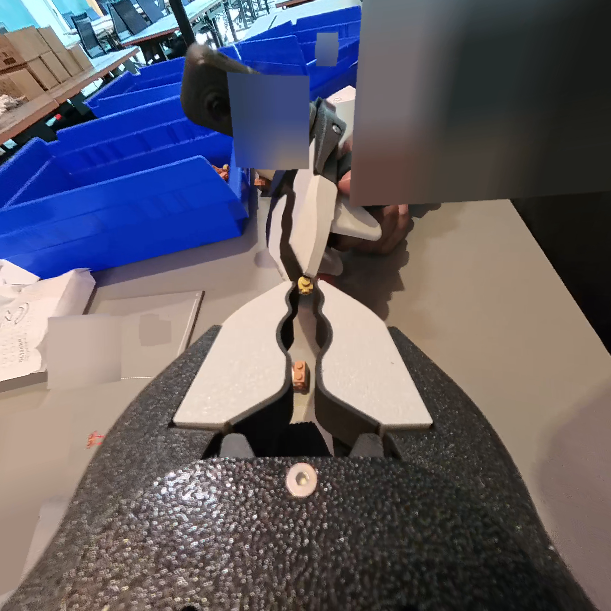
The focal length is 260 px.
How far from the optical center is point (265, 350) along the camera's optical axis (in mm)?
84

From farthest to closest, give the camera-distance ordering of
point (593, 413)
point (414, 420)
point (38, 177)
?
point (38, 177), point (593, 413), point (414, 420)

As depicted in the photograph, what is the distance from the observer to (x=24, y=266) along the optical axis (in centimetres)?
30.7

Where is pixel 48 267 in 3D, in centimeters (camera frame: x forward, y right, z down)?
(31.4, -31.4, -4.6)

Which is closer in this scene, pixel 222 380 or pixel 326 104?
pixel 222 380

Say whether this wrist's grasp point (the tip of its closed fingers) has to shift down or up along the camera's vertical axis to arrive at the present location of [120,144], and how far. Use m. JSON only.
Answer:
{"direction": "up", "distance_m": 0.230}

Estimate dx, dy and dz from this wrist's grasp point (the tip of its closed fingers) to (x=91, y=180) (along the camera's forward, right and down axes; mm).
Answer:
(274, -346, -192)

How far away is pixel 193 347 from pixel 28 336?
0.937 ft

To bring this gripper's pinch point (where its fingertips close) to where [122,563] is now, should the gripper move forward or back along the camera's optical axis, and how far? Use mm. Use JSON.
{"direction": "back", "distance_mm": 103}

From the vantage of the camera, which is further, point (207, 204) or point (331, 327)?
point (207, 204)

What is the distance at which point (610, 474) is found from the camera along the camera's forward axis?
0.457 ft

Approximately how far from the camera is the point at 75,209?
0.831 ft

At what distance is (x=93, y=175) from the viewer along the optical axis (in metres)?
0.412

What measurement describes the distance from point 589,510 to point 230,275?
0.309 m

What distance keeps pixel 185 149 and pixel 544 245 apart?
472mm

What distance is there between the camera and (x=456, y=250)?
0.803ft

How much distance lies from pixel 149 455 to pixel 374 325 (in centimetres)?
7.6

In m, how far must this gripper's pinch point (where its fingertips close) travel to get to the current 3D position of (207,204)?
0.191

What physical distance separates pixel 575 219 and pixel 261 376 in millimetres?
267

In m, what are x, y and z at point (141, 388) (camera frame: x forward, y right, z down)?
(0.220, -0.141, 0.071)

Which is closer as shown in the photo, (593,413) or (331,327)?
(331,327)

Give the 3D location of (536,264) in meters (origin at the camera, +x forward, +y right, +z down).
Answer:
(0.220, 0.198, -0.035)

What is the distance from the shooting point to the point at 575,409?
0.519 ft

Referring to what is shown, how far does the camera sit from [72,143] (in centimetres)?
37.7

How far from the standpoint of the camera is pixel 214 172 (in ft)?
0.794

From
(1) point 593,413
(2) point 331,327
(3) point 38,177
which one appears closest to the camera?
(2) point 331,327

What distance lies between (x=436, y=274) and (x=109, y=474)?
249mm
